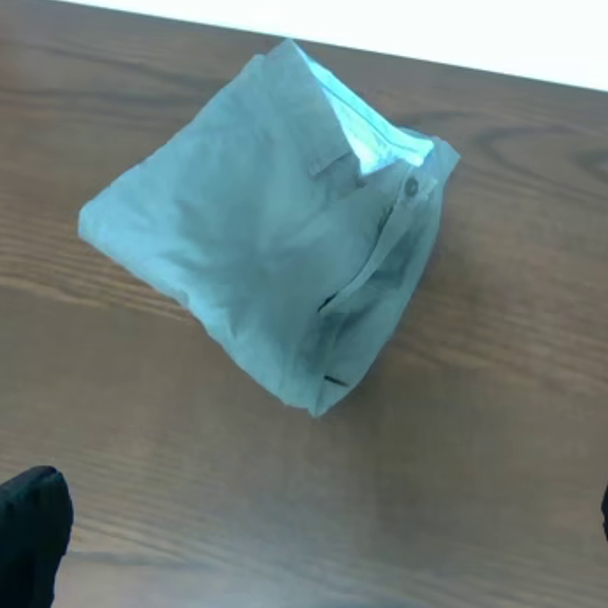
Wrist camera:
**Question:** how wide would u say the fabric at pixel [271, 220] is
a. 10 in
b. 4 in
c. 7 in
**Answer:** a

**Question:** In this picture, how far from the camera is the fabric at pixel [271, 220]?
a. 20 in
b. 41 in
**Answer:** a

